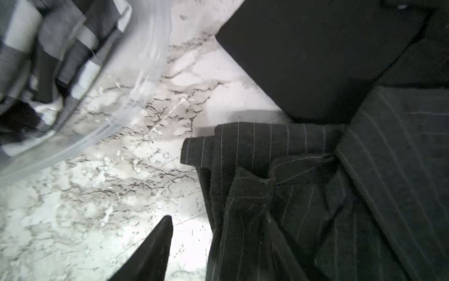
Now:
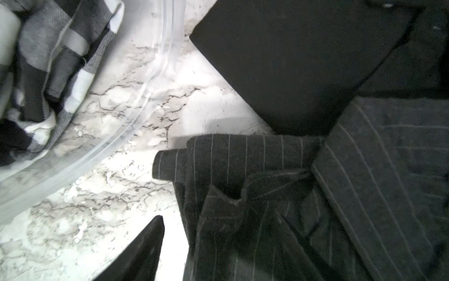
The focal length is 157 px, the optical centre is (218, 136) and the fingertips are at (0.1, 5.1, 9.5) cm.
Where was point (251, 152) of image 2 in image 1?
[275, 138]
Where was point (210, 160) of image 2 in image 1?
[237, 145]
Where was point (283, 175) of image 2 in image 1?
[307, 159]
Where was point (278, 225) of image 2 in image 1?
[303, 207]
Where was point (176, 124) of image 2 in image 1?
[200, 116]
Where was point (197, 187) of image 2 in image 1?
[223, 171]
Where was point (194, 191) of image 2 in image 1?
[220, 175]
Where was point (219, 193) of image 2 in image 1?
[248, 174]
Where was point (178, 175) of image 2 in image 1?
[204, 161]
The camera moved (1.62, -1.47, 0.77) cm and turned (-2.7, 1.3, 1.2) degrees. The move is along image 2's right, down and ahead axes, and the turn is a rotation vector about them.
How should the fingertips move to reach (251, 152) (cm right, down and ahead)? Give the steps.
Match in image 1: (275, 138)
Lens distortion: small
Without the rotation = (275, 138) rotated by (2.7, -1.3, -1.2) degrees = (271, 129)
Parallax in y = 129 − 152 = -23 px
Pixels from centre = 129 − 136 = -7 px
Depth = (focal length × move down − pixels from centre × move ahead) / parallax = (157 × (-1.47) − (-7) × 0.77) / (-23) = (-230.79 − (-5.39)) / (-23) = -225.4 / (-23) = 9.8 cm
Right of the camera = (x − centre x) × depth / focal length = (251 − 218) × 9.8 / 157 = 2.1 cm
Down from the camera = (y − centre y) × depth / focal length = (152 − 136) × 9.8 / 157 = 1.0 cm
Offset = (right, down, depth) − fingertips = (2.1, 1.0, 9.8) − (0.1, 5.1, 9.5) = (2.0, -4.1, 0.3) cm
Between the fingers? no
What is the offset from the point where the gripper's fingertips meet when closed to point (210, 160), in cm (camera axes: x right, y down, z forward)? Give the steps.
Match in image 1: (237, 145)
Lens distortion: small
Without the rotation = (237, 145) rotated by (2.7, -1.3, -1.2) degrees = (233, 137)
Parallax in x = 233 − 210 = 23 px
Pixels from centre = 233 − 218 = 15 px
Depth = (focal length × move right − pixels from centre × move ahead) / parallax = (157 × 1.62 − 15 × 0.77) / 23 = (254.34 − 11.55) / 23 = 242.79 / 23 = 10.6 cm
Right of the camera = (x − centre x) × depth / focal length = (210 − 218) × 10.6 / 157 = -0.5 cm
Down from the camera = (y − centre y) × depth / focal length = (160 − 136) × 10.6 / 157 = 1.6 cm
Offset = (right, down, depth) − fingertips = (-0.5, 1.6, 10.6) − (0.1, 5.1, 9.5) = (-0.6, -3.5, 1.1) cm
Between the fingers? no
